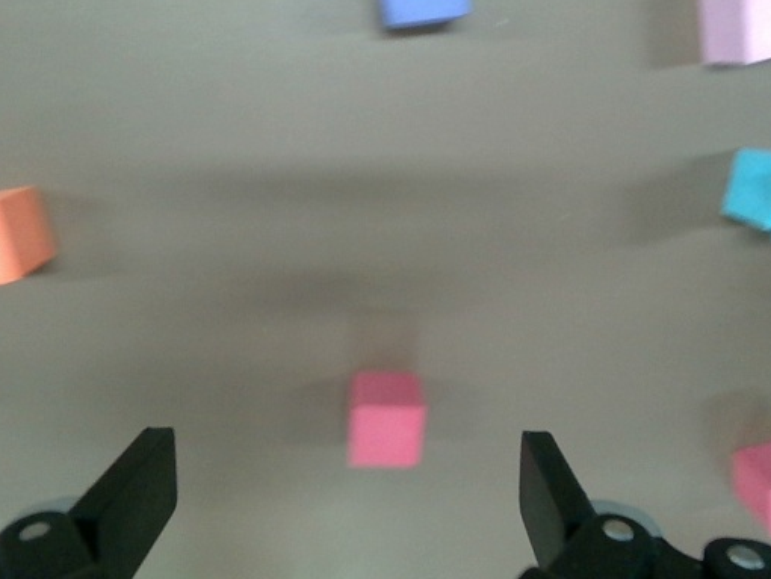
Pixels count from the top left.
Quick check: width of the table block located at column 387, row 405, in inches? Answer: 2.6 in.
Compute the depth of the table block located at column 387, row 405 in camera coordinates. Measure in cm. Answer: 50.5 cm.
